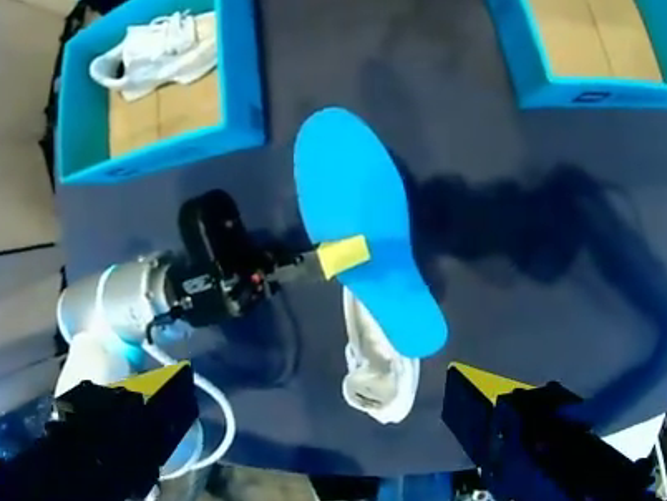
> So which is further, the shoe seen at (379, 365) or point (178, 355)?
Point (178, 355).
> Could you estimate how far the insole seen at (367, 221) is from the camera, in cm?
28.3 centimetres.
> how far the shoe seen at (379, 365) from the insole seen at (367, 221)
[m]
0.254 metres.
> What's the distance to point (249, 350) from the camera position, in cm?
60.2 centimetres.
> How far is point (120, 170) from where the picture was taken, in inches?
20.1 inches.
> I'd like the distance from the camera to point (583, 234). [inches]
18.2 inches.
